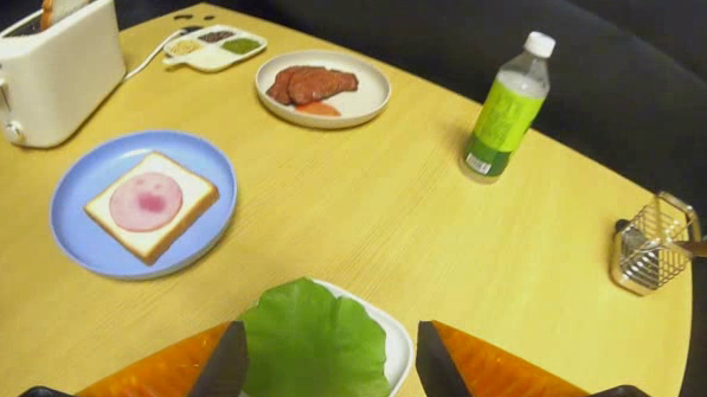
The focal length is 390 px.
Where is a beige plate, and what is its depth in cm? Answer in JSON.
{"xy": [357, 109], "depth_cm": 55.6}
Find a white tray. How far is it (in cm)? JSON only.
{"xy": [398, 349], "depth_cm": 29.0}
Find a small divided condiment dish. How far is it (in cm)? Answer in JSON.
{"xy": [216, 47], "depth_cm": 64.2}
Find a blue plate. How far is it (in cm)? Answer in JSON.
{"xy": [78, 206], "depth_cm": 34.7}
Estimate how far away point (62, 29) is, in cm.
35.7
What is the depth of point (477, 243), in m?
0.402
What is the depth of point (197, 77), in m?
0.585
